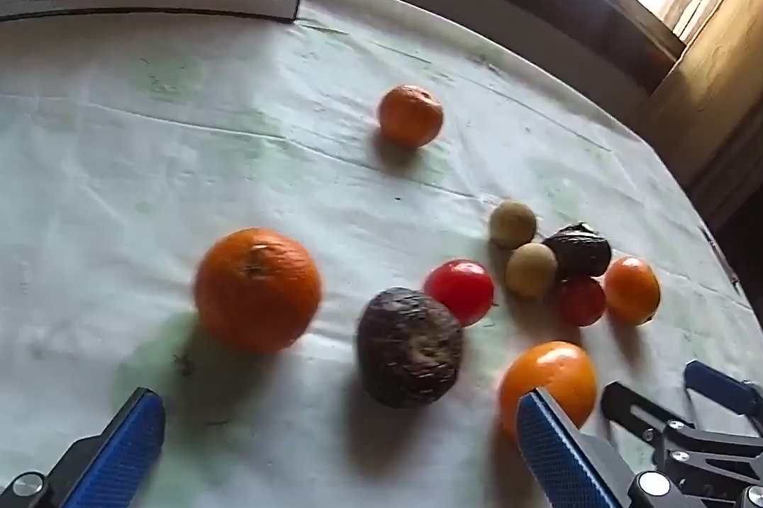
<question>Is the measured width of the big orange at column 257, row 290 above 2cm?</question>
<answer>yep</answer>
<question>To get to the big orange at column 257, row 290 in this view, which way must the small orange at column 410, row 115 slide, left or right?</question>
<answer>left</answer>
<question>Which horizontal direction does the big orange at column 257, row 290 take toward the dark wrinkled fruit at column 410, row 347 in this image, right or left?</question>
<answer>right</answer>
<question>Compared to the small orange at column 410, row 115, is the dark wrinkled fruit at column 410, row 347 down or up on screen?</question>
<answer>down</answer>
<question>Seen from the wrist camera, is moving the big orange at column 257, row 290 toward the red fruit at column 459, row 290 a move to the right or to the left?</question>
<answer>right</answer>
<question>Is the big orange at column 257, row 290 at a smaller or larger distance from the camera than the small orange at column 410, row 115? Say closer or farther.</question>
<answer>closer</answer>
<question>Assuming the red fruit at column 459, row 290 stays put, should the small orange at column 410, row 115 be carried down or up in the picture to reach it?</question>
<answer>down</answer>
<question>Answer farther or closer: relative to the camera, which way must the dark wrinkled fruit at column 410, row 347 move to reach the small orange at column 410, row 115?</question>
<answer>farther</answer>
